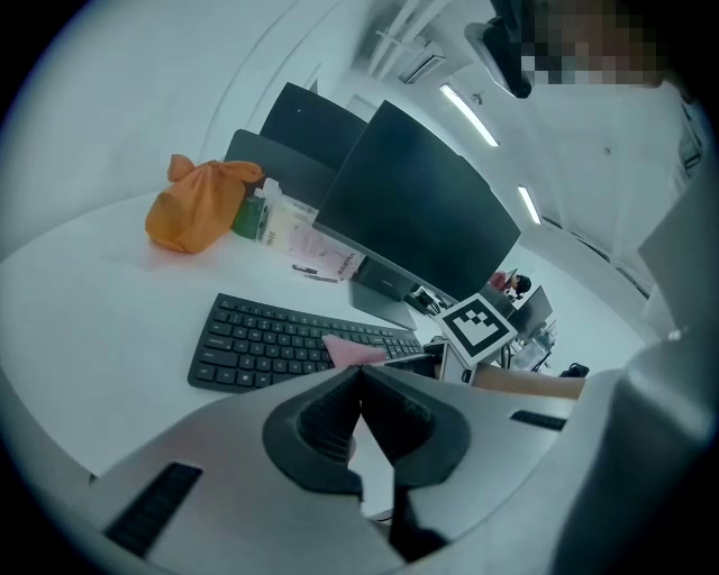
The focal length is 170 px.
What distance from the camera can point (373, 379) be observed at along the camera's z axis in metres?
0.09

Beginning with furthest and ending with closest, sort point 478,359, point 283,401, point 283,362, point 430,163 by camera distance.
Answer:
point 430,163, point 283,362, point 478,359, point 283,401

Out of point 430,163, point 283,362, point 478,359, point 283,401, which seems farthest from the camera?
point 430,163

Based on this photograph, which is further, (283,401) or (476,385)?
(476,385)

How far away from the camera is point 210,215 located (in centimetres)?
24.4

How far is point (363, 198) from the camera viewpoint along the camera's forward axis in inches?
13.38

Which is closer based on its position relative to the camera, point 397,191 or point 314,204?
point 397,191

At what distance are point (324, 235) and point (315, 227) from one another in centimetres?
5.8

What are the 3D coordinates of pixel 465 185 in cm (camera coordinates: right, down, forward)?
(25.9, -24.4, 33.7)

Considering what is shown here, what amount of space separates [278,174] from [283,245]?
0.656ft

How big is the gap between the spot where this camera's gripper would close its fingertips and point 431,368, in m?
0.09

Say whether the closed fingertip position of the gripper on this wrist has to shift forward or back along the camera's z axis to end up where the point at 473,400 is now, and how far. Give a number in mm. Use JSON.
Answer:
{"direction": "back", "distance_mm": 51}

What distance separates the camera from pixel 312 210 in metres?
0.43

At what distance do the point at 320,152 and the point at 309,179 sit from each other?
0.15 meters

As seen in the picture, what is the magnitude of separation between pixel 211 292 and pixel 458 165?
1.828 ft

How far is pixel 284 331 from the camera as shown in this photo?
22.5 cm

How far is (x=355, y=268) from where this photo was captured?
49.6 centimetres

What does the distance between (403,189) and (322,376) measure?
38.1 cm

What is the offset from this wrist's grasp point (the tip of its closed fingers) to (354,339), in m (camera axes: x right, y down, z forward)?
(-0.015, 0.040, 0.176)

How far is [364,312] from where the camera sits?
41.5 centimetres

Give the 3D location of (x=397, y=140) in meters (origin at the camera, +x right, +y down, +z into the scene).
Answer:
(0.079, -0.302, 0.284)

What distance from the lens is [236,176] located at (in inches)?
10.93

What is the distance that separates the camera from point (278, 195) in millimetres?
384

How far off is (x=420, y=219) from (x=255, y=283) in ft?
1.25

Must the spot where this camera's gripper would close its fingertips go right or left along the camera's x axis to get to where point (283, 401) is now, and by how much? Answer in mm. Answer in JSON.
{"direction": "left", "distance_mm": 41}

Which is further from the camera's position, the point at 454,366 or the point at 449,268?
the point at 449,268

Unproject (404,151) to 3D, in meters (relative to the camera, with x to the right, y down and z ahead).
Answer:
(0.097, -0.285, 0.295)
